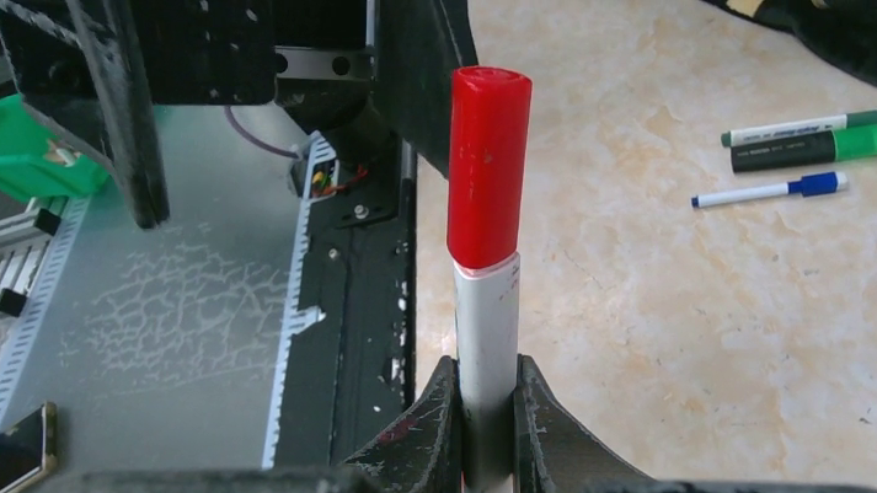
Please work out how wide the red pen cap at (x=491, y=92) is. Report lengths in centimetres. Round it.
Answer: 1 cm
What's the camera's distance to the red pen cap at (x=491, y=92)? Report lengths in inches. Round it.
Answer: 3 in
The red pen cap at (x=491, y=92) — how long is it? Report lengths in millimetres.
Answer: 31 mm
